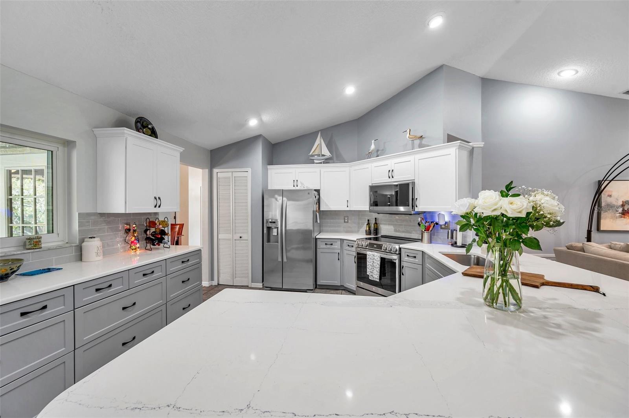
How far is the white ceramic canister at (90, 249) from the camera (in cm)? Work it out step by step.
Opposite edges: (92, 236), (92, 261)
True size ~ 23.5 cm
Size in the image = 261 - 236 = 25 px
Focal length ~ 250 px
Distance = focal length * true size / size in the image = 250 * 23.5 / 25 = 235.0 cm
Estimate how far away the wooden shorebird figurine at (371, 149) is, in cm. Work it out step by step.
Opposite edges: (377, 139), (368, 158)
True size ~ 35.5 cm
Size in the image = sqrt((377 - 368)**2 + (158 - 139)**2) = 21 px
Distance = focal length * true size / size in the image = 250 * 35.5 / 21 = 422.6 cm
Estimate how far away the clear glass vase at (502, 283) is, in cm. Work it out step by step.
Opposite edges: (502, 247), (502, 310)
True size ~ 27.2 cm
Size in the image = 310 - 247 = 63 px
Distance = focal length * true size / size in the image = 250 * 27.2 / 63 = 107.9 cm
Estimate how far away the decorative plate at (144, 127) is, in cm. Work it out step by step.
Opposite edges: (134, 125), (157, 133)
True size ~ 27.8 cm
Size in the image = sqrt((157 - 134)**2 + (133 - 125)**2) = 24 px
Distance = focal length * true size / size in the image = 250 * 27.8 / 24 = 289.6 cm
